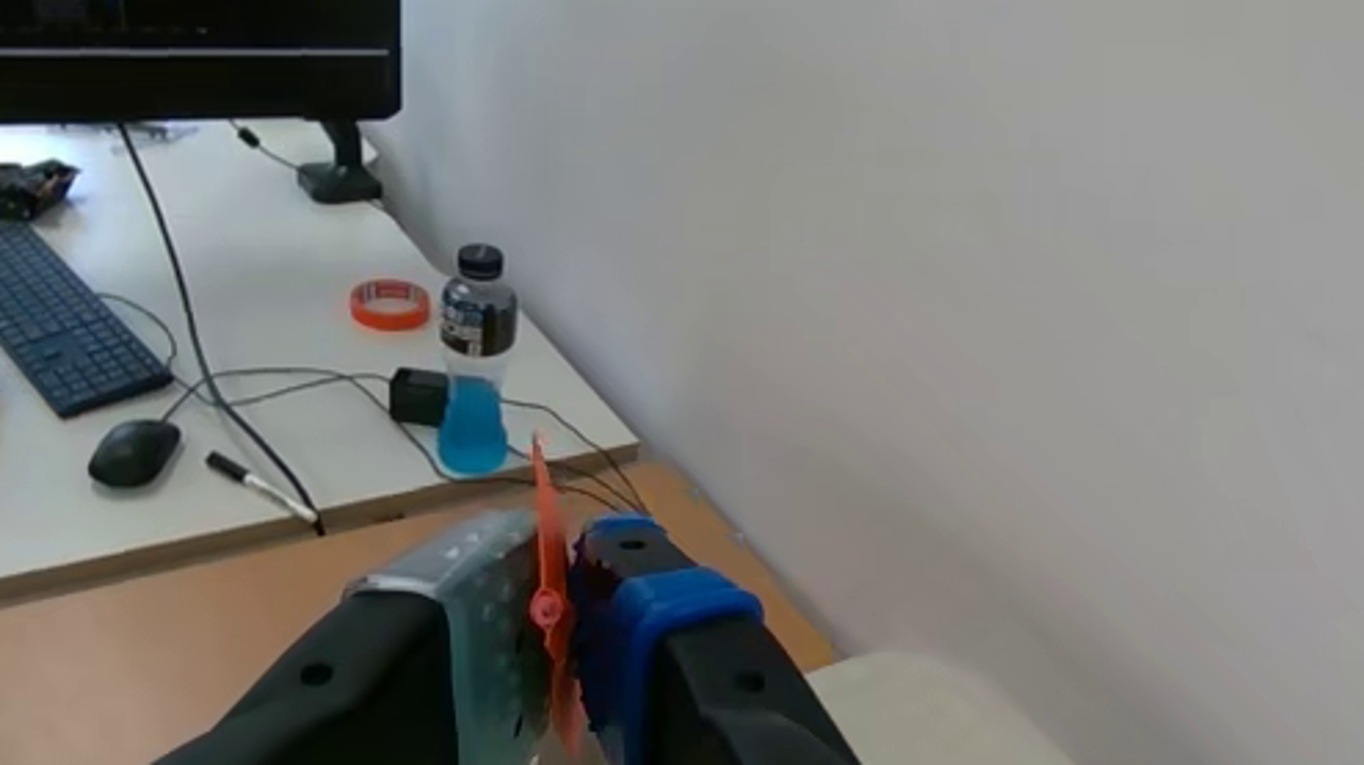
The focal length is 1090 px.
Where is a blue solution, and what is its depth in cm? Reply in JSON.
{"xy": [473, 434], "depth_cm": 104.6}
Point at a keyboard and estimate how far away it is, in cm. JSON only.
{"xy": [75, 352], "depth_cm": 109.2}
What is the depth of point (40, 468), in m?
0.968
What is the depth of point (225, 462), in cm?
99.9
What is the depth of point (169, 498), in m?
0.960
